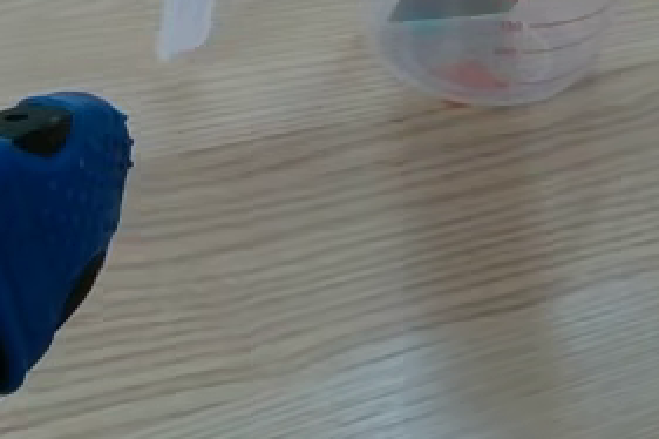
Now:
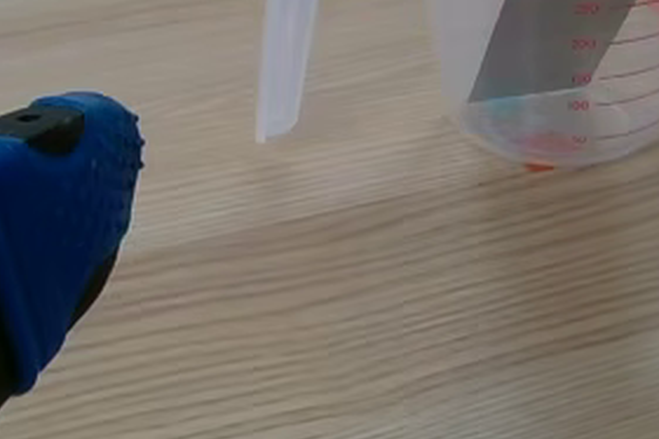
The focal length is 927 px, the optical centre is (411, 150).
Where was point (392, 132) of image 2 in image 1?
[306, 51]
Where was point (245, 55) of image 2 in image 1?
out of view
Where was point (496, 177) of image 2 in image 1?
[412, 111]
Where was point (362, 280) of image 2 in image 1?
[269, 226]
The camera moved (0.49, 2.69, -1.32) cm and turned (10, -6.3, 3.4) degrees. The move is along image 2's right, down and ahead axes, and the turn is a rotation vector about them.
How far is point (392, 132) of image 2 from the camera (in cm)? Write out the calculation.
In image 1: (306, 51)
Lens distortion: small
With the camera's turn undone = (306, 51) rotated by (-10, 6.3, -3.4) degrees = (408, 217)
Disparity in y = 217 − 132 = 85 px
Pixels from centre = 217 − 150 = 67 px
Depth = (focal length × move down − pixels from centre × move ahead) ÷ disparity = (927 × 2.69 − 67 × (-1.32)) ÷ 85 = (2493.63 − (-88.44)) ÷ 85 = 2582.07 ÷ 85 = 30.4 cm
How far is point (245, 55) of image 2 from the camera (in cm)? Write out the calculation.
In image 1: out of view, so can't triangulate
Estimated depth ≈ 36.4 cm
